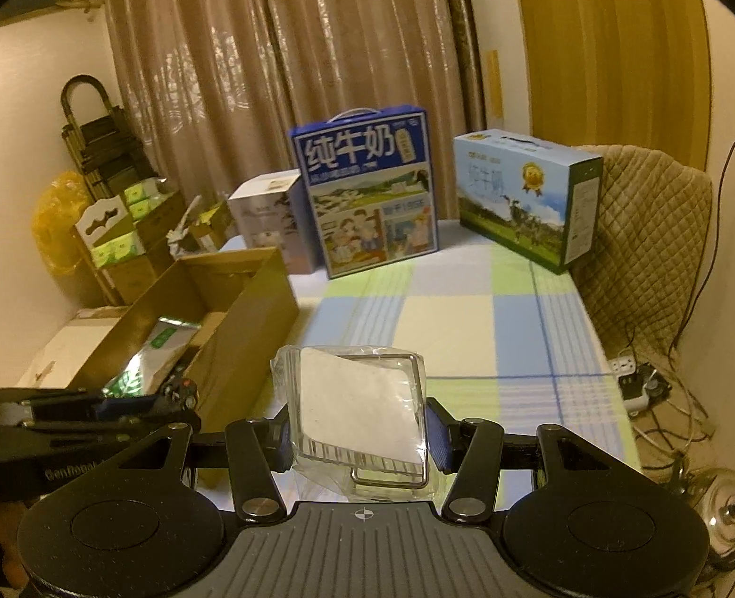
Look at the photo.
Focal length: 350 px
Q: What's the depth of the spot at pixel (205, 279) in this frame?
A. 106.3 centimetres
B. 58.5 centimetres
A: B
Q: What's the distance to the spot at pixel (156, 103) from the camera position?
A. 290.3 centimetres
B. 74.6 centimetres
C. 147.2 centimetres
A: C
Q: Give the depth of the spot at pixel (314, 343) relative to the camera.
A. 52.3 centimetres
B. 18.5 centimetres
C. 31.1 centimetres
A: A
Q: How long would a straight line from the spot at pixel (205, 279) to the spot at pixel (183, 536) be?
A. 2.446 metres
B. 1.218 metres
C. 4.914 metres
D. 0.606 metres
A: D
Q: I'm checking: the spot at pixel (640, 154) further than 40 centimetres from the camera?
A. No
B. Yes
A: B
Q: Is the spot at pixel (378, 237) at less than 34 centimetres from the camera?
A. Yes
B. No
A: B
